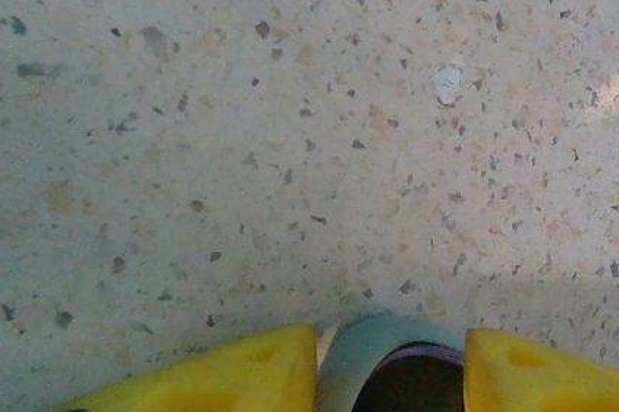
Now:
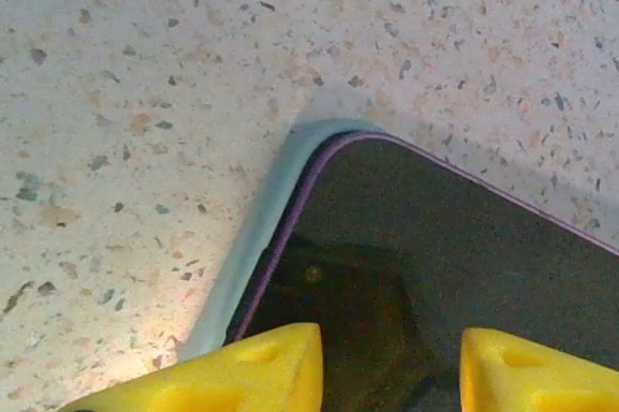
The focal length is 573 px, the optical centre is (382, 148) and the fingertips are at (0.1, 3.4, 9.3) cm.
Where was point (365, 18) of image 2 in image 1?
[422, 215]
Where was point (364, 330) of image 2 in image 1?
out of view
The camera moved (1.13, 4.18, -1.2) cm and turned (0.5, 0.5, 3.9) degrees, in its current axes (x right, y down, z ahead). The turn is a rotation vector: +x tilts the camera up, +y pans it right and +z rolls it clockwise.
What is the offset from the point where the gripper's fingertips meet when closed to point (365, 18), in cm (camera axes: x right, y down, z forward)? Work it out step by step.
Same point in image 1: (422, 215)
Lens distortion: small
With the camera's turn undone = (422, 215) rotated by (-0.5, -0.5, -3.9) degrees = (422, 217)
Disparity in y = 217 - 18 = 199 px
Pixels from centre = 217 - 148 = 69 px
Depth = (focal length × move down - pixels from centre × move ahead) / disparity = (573 × 4.18 - 69 × (-1.2)) / 199 = (2395.14 - (-82.8)) / 199 = 2477.94 / 199 = 12.5 cm
Right of the camera = (x - centre x) × depth / focal length = (365 - 382) × 12.5 / 573 = -0.4 cm
Down from the camera = (y - centre y) × depth / focal length = (18 - 148) × 12.5 / 573 = -2.8 cm
From the fingertips = (right, down, depth) - fingertips = (-0.4, -2.8, 12.5) - (0.1, 3.4, 9.3) = (-0.5, -6.2, 3.2) cm
If I closed now, would that point be between the fingertips? no
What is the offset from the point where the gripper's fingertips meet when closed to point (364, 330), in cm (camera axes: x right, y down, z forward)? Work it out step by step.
Same point in image 1: out of view, so can't triangulate
Depth by eye ≈ 11.2 cm
Right of the camera = (x - centre x) × depth / focal length = (364 - 382) × 11.2 / 573 = -0.4 cm
Down from the camera = (y - centre y) × depth / focal length = (330 - 148) × 11.2 / 573 = 3.6 cm
From the fingertips = (right, down, depth) - fingertips = (-0.4, 3.6, 11.2) - (0.1, 3.4, 9.3) = (-0.5, 0.2, 1.9) cm
If I closed now, would that point be between the fingertips? no
